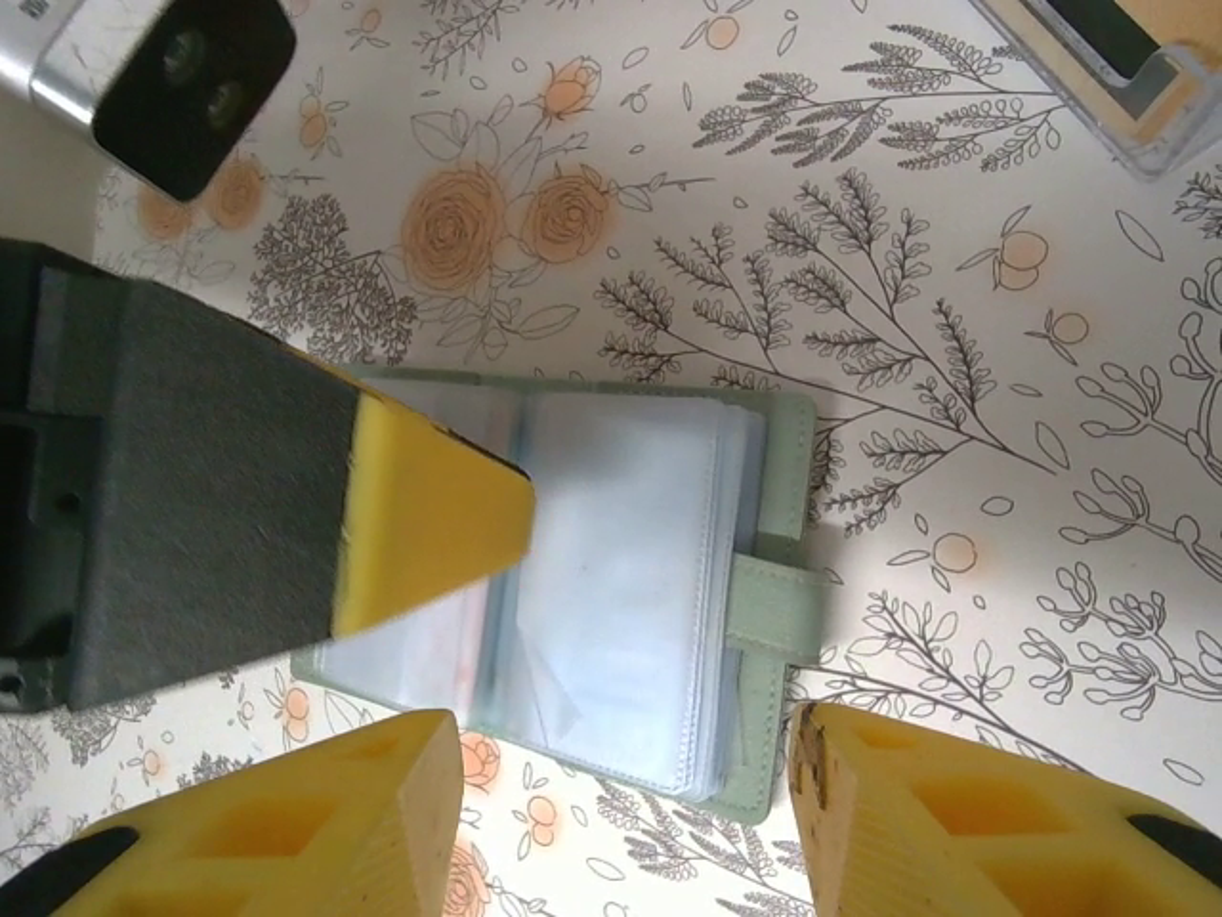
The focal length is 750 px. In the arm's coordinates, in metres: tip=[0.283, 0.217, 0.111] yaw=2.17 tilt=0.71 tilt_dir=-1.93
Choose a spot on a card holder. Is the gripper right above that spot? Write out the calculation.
Card holder: pixel (770, 616)
Going straight down, the gripper lands at: (785, 654)
Offset right in the picture ~ -0.004 m
Offset up in the picture ~ 0.009 m
Picture right, in the arm's axes = (cos(yaw), sin(yaw)) = (cos(2.17), sin(2.17)) = (-0.564, 0.826)
Picture up, in the arm's axes = (-sin(yaw), cos(yaw)) = (-0.826, -0.564)
Move = offset right * picture right + offset up * picture up = -0.004 * (-0.564, 0.826) + 0.009 * (-0.826, -0.564) = (-0.005, -0.008) m
New position = tip + move = (0.283, 0.217) + (-0.005, -0.008) = (0.278, 0.209) m
Length of the move = sqrt((-0.005)**2 + (-0.008)**2) = 0.009 m
Lined up (within 0.02 m)? 0.009 < 0.02, so yes
